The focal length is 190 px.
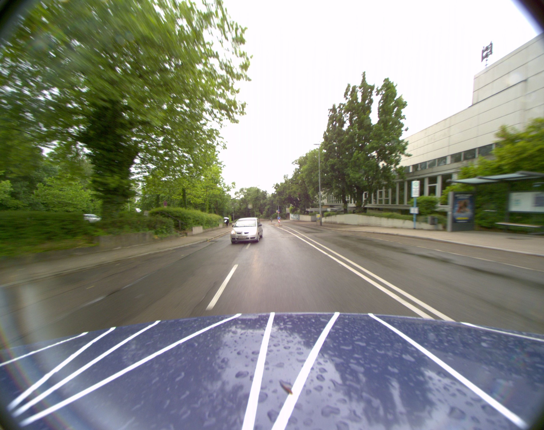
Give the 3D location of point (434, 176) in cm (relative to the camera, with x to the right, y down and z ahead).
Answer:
(1559, -394, 1840)

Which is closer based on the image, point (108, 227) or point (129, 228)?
point (108, 227)

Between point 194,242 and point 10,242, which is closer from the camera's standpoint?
point 10,242

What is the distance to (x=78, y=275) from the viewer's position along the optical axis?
5962 millimetres

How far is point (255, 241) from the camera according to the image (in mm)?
11298

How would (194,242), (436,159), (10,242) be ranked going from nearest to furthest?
(10,242)
(194,242)
(436,159)

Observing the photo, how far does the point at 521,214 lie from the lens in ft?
29.7

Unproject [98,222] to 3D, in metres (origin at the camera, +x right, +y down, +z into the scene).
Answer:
(-9.72, 0.31, 10.65)

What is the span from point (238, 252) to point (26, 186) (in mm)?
58004

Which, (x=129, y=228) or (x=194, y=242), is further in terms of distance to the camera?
(x=194, y=242)

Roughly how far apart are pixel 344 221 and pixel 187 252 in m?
21.2

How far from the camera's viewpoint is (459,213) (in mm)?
11003

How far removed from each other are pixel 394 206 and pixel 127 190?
27362 millimetres

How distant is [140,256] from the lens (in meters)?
8.39

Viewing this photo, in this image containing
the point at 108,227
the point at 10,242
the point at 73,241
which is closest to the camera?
the point at 10,242

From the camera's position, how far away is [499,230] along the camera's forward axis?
404 inches

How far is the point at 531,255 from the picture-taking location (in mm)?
6298

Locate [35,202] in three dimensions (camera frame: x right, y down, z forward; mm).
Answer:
(-50213, -3119, 40429)

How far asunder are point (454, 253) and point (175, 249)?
12.6m

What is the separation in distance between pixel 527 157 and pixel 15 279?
1923cm

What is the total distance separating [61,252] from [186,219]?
902 cm

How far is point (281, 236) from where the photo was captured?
15226 mm

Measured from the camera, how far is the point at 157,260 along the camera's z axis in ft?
26.6
